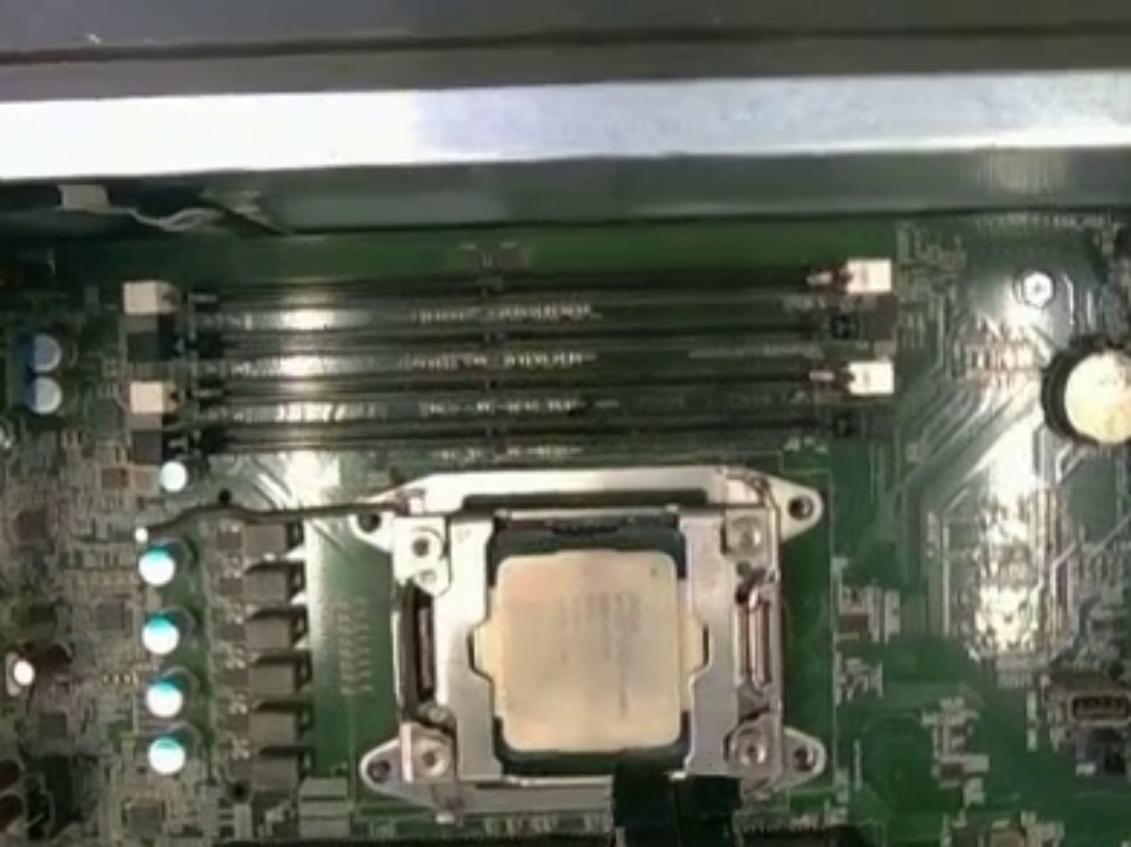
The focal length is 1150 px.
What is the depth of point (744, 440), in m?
0.25
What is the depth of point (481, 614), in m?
0.24
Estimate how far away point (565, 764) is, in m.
0.25
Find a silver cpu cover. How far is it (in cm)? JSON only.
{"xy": [588, 614], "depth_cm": 24.4}
